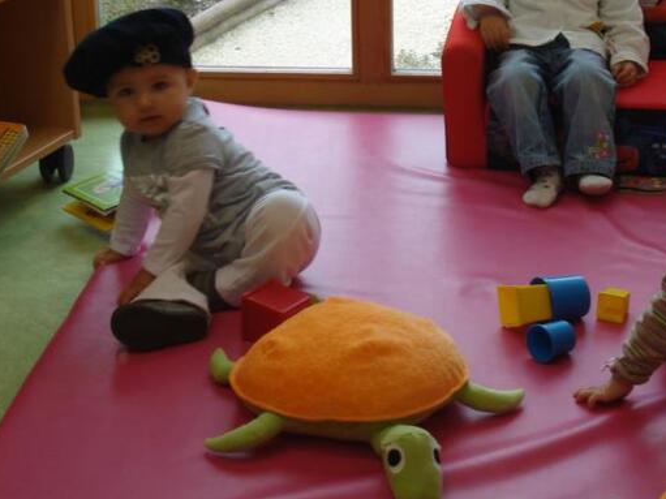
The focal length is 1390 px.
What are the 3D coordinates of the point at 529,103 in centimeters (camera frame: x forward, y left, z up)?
(326, -47, 35)

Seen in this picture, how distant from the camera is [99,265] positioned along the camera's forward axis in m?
2.89

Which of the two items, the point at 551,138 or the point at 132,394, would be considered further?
the point at 551,138

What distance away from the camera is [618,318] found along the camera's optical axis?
2.56 metres

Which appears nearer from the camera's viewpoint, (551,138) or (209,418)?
(209,418)

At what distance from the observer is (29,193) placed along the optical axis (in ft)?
11.5

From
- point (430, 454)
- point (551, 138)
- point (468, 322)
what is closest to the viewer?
point (430, 454)

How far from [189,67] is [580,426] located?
1.01 m

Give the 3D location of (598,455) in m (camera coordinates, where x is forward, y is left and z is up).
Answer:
(2.14, -0.41, -0.32)

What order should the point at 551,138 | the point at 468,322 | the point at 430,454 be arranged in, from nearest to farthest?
the point at 430,454 < the point at 468,322 < the point at 551,138

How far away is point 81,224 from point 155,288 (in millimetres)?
761

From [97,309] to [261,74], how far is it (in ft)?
5.12

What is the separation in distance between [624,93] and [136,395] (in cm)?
155

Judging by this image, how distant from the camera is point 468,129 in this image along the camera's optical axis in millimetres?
3388

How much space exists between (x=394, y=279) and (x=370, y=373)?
2.01 ft

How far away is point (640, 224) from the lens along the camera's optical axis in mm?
3030

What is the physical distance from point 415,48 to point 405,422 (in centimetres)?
210

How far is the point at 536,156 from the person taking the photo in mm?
3221

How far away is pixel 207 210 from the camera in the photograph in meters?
2.67

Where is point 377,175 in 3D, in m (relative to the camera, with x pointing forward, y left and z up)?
(3.38, -0.11, 0.18)

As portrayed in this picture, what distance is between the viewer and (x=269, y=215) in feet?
8.63

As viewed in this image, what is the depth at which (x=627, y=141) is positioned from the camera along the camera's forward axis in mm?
3323

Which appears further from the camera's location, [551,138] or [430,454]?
[551,138]
